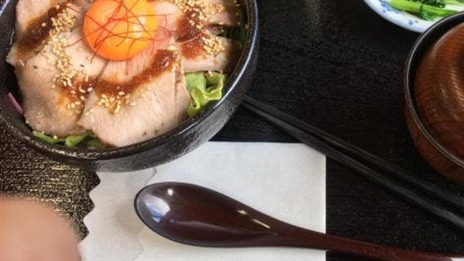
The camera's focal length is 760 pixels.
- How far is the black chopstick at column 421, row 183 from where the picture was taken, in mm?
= 447
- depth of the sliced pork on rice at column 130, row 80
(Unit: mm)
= 450
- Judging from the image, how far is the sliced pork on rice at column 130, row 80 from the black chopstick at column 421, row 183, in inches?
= 7.1
